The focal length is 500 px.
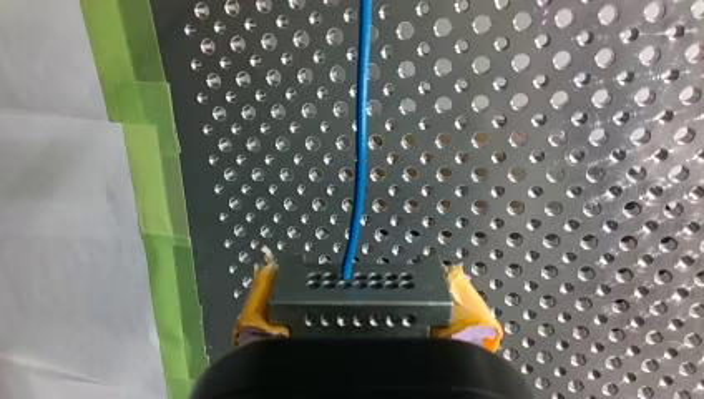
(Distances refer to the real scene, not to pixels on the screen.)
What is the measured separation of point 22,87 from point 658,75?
397mm

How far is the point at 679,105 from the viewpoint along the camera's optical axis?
9.86 inches

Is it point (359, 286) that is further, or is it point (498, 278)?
point (498, 278)

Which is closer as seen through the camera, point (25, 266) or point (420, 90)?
point (420, 90)

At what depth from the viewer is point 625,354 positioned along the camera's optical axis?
306 mm

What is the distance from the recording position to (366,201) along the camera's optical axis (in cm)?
31.2

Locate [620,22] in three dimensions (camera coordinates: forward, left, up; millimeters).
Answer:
(244, -130, 93)

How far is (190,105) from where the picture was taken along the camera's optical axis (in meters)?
0.320

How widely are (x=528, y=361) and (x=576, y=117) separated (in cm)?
15.7

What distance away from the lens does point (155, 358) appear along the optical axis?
1.360 ft

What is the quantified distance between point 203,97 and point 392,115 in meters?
0.123

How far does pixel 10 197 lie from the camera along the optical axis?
0.398 metres

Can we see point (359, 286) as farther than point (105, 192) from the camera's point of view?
No

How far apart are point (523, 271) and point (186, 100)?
236 millimetres

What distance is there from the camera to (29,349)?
1.569 feet

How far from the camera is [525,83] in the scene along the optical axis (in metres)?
0.265

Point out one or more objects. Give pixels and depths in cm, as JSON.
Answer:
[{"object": "bench", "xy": [538, 167], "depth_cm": 27.9}]

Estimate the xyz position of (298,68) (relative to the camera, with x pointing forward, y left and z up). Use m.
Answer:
(0.294, 0.033, 0.085)
